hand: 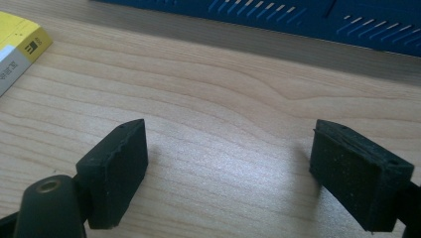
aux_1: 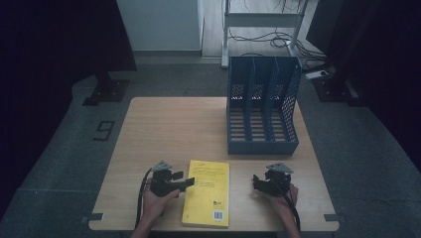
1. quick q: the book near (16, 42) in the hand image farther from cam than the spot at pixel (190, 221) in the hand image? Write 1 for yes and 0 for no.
1
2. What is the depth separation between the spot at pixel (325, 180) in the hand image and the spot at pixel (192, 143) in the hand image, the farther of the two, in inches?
1.0 inches
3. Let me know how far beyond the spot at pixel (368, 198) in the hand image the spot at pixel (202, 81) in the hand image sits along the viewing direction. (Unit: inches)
2.5 inches
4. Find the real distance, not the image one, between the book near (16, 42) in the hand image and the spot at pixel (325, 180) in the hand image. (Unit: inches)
6.8 inches
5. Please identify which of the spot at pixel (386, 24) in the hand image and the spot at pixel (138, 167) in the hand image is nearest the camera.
the spot at pixel (138, 167) in the hand image
